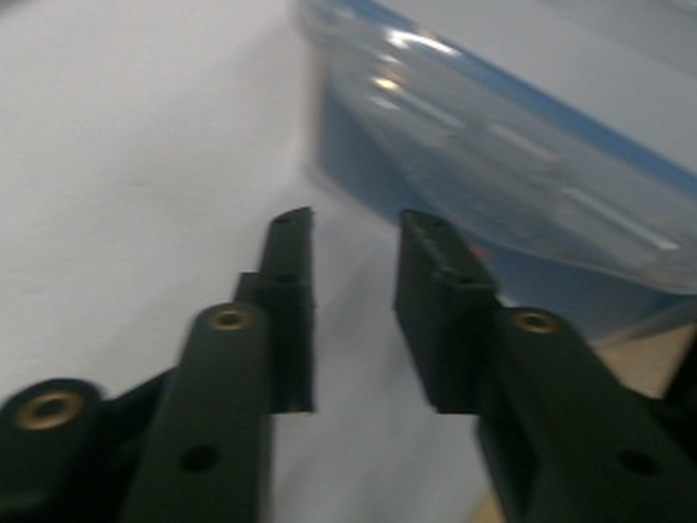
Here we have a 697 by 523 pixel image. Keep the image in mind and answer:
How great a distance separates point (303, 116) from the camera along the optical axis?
0.17 meters

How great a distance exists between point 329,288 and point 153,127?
0.271 ft

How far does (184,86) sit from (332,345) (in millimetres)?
108

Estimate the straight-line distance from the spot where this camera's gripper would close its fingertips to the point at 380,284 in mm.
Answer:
31

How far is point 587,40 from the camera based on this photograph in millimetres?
208

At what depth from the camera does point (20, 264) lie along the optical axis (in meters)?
0.13

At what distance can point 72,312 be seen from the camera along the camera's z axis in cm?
12.5

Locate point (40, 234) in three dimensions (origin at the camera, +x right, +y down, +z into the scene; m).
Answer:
(-0.091, -0.008, 0.134)

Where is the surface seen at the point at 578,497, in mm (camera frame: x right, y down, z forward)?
(23, 24, 49)

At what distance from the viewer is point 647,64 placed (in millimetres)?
206

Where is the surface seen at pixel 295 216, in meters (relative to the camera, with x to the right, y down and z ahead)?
(-0.012, -0.010, 0.109)

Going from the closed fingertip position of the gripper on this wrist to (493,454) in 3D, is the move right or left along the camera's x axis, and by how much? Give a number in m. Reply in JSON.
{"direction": "right", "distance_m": 0.018}

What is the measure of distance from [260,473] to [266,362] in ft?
0.06

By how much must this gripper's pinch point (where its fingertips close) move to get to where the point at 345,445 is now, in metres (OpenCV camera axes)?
(-0.005, 0.045, 0.008)

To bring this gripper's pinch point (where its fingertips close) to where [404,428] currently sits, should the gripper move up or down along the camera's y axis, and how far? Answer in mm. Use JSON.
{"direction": "down", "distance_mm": 42}

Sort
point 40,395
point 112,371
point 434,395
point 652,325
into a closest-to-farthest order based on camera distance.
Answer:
point 40,395, point 434,395, point 112,371, point 652,325

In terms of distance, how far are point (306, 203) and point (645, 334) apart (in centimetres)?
11.0

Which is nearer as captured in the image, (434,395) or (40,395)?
(40,395)

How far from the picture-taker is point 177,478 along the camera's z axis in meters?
0.05

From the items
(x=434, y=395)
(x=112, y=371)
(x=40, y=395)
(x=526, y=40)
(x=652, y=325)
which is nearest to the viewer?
(x=40, y=395)

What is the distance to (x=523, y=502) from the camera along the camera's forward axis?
66 mm

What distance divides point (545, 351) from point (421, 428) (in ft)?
0.21

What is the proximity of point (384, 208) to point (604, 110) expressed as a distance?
105 millimetres

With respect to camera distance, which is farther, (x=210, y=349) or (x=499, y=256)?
(x=499, y=256)

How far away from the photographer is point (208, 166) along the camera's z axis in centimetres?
15.3

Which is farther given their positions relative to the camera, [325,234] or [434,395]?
[325,234]

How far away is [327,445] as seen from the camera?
120 millimetres
